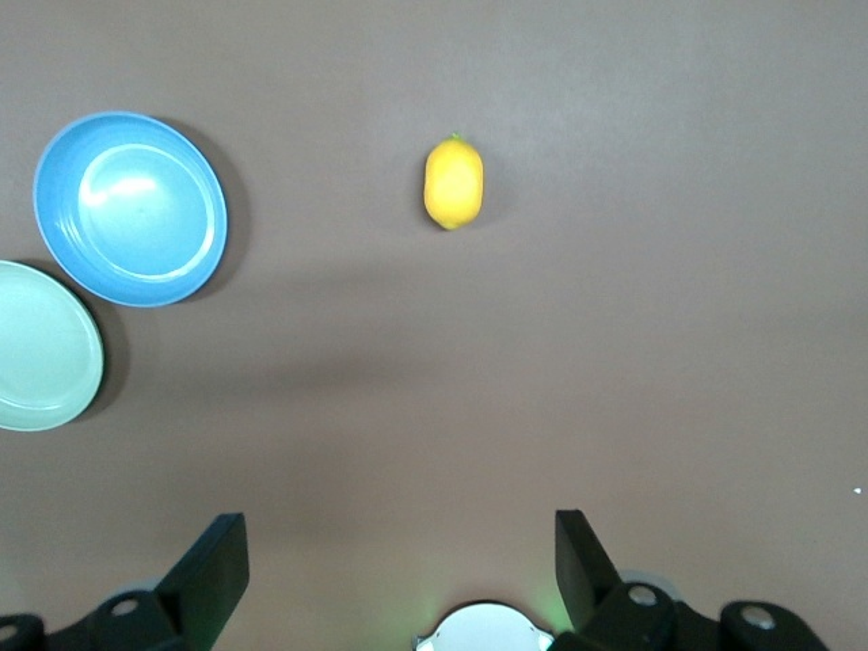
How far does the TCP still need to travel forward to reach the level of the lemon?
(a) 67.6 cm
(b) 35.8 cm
b
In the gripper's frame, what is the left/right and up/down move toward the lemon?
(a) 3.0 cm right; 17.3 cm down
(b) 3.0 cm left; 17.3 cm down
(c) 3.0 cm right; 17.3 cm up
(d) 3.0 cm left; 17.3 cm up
c
